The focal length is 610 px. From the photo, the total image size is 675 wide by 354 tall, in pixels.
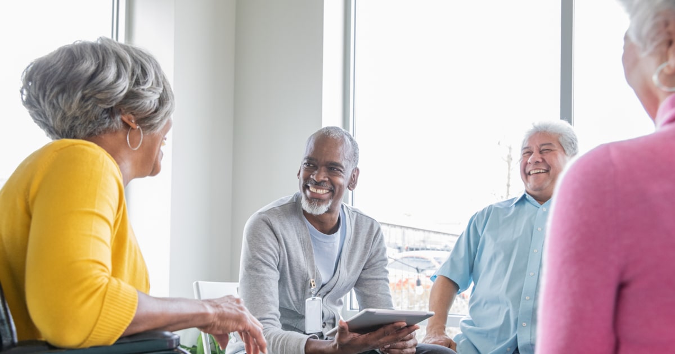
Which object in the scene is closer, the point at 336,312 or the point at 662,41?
the point at 662,41

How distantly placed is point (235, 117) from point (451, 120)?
141cm

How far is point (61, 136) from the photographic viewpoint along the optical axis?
154 cm

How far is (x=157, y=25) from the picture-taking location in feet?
11.9

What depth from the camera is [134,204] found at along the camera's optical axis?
144 inches

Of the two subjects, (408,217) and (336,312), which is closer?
(336,312)

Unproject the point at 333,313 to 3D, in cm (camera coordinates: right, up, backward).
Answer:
(-2, -55, -247)

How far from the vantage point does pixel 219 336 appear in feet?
5.12

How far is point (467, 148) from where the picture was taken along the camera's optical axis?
3.51 m

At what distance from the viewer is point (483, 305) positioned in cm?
257

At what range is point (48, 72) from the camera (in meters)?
1.47

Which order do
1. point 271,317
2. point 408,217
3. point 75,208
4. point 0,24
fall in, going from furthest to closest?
point 408,217, point 0,24, point 271,317, point 75,208

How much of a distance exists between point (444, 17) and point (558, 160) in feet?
4.55

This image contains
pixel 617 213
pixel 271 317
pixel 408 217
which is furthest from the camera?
pixel 408 217

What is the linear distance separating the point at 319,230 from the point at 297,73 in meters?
1.47

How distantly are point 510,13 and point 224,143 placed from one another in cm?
191

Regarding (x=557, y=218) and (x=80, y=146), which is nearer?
(x=557, y=218)

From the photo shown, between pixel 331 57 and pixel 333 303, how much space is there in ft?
5.81

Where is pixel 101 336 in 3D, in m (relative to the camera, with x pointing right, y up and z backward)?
(-0.47, -0.32, -1.22)

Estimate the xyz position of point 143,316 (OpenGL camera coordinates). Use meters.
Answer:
(-0.41, -0.30, -1.30)

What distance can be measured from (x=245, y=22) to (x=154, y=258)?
1.63m

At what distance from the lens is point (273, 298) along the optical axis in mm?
2275

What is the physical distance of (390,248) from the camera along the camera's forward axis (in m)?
3.65
